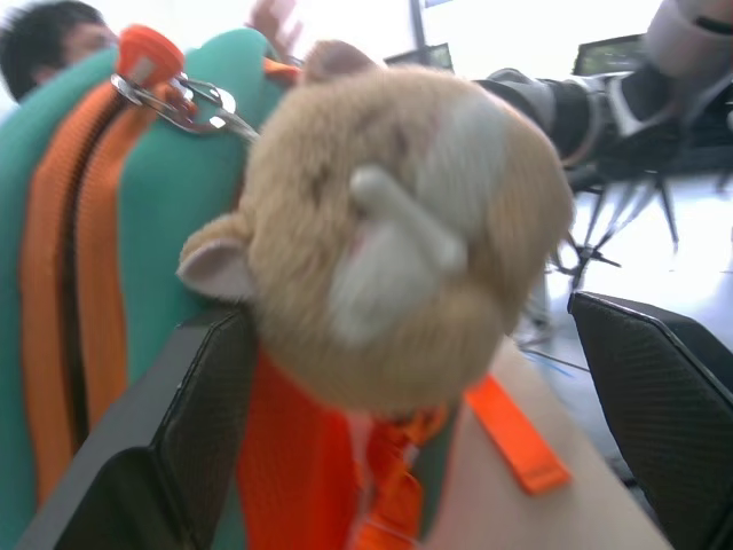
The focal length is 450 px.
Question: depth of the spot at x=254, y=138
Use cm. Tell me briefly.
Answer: 10.6cm from the camera.

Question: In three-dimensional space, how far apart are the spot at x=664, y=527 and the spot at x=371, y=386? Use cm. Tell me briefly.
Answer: Looks like 5.3cm.

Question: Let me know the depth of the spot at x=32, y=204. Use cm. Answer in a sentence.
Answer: That's 9.4cm.

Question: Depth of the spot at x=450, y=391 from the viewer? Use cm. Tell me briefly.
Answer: Estimated at 9.5cm.

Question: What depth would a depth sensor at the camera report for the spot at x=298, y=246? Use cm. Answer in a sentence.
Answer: The spot at x=298, y=246 sits about 8.8cm away.

